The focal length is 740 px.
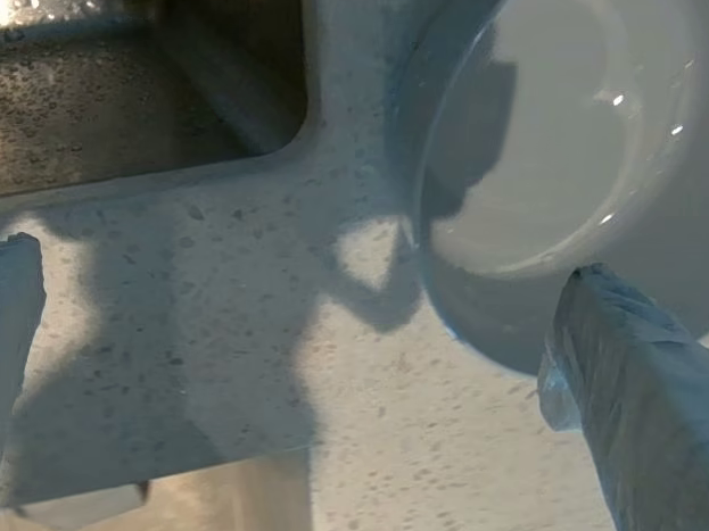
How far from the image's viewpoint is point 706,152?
9.95 inches

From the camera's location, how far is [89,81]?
320 millimetres

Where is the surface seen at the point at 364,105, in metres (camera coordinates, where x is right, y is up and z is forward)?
(0.002, 0.046, 0.218)

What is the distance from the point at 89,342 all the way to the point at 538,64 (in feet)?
0.525

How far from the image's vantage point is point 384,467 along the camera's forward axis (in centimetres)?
27.1

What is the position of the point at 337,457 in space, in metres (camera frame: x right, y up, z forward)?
(-0.007, -0.069, 0.262)

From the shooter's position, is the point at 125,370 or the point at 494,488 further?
the point at 494,488

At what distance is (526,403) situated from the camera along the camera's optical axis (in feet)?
0.923

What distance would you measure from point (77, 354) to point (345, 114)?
4.20 inches

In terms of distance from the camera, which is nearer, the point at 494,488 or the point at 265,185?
the point at 265,185

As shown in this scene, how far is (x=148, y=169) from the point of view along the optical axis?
0.214 meters

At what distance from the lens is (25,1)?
0.365 metres

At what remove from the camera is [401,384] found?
259mm

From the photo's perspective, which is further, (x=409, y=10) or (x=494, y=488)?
(x=494, y=488)

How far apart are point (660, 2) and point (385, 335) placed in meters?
0.127

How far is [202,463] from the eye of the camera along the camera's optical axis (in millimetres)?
243

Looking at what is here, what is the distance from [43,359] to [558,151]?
0.571ft

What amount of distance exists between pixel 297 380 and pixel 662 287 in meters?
0.122

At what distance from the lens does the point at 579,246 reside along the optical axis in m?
0.262

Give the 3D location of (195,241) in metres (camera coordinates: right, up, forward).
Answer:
(-0.047, 0.007, 0.215)

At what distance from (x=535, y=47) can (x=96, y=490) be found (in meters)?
0.197
